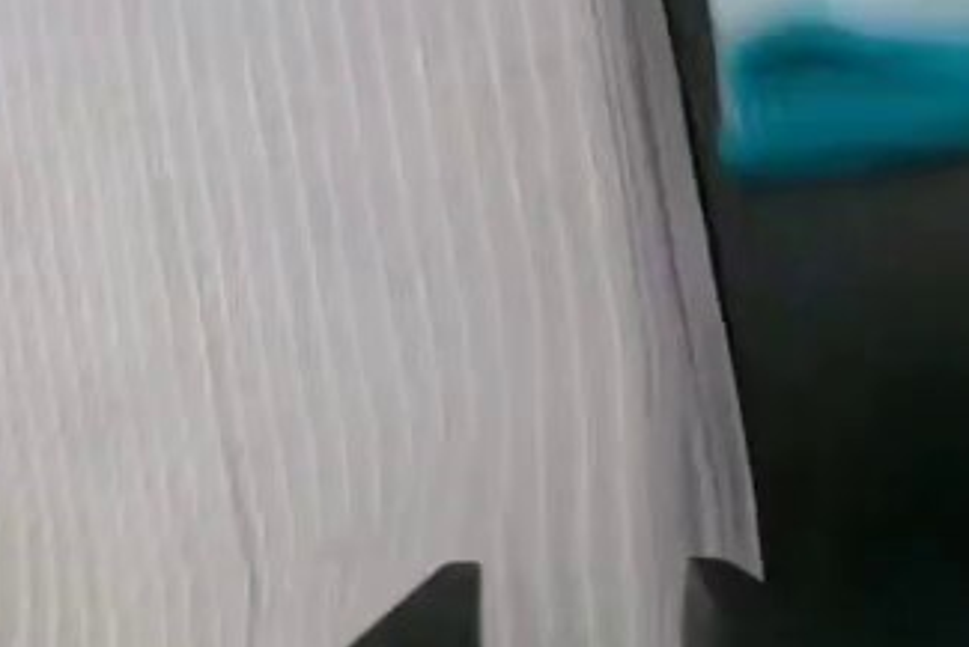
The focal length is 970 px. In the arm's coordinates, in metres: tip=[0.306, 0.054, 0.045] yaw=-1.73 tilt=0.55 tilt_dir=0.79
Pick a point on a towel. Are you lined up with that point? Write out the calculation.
Towel: at (266, 314)
Going straight down, the gripper lands at: (698, 533)
Error right in the image ≈ -0.085 m
Error up in the image ≈ 0.037 m
Image right, in the arm's axes = (cos(yaw), sin(yaw)) = (cos(-1.73), sin(-1.73)) = (-0.159, -0.987)
Image up, in the arm's axes = (-sin(yaw), cos(yaw)) = (0.987, -0.159)
Move = error right · image right + error up · image up = -0.085 · (-0.159, -0.987) + 0.037 · (0.987, -0.159) = (0.050, 0.078) m
New position = tip + move = (0.306, 0.054) + (0.050, 0.078) = (0.356, 0.132) m
Distance to move = √(0.050² + 0.078²) = 0.093 m
Lined up (within 0.02 m)? 0.093 ≥ 0.02, so no
